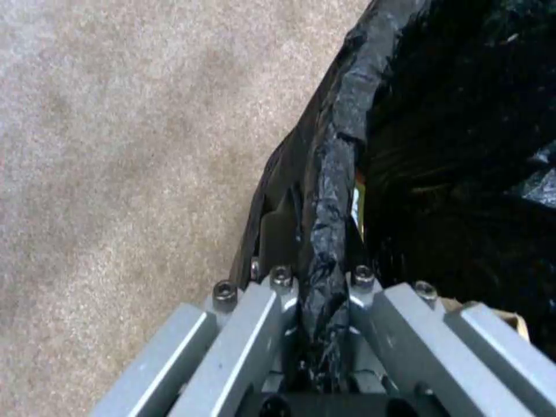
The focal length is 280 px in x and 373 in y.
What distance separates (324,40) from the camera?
434 millimetres

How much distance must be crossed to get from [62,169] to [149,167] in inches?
3.26

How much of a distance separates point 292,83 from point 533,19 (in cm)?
28.1

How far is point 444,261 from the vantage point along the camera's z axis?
8.96 inches

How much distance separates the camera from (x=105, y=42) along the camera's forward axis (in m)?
0.323

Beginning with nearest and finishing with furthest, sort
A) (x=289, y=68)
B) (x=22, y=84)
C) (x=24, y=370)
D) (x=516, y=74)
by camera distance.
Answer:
(x=516, y=74)
(x=24, y=370)
(x=22, y=84)
(x=289, y=68)

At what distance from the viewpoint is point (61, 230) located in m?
0.281

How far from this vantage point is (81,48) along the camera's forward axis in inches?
12.31

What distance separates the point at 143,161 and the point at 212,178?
0.077 m

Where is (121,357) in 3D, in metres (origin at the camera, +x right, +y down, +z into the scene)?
(-0.154, 0.113, 0.280)

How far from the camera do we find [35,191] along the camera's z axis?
278mm

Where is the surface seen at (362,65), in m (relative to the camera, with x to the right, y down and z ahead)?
(0.036, -0.044, 0.116)

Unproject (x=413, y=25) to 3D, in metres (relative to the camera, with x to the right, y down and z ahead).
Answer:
(0.064, -0.063, 0.130)

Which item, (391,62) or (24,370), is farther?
(24,370)

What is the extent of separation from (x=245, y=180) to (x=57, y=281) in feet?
0.685

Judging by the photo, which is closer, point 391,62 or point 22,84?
point 391,62

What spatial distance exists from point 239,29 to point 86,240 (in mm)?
271

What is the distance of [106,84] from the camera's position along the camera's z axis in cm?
31.6

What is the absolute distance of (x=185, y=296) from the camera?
12.12 inches

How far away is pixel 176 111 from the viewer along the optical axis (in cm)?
33.8

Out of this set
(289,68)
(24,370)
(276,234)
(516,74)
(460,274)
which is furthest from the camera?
(289,68)

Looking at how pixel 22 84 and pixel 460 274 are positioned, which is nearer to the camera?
pixel 460 274

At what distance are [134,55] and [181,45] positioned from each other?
0.057 m
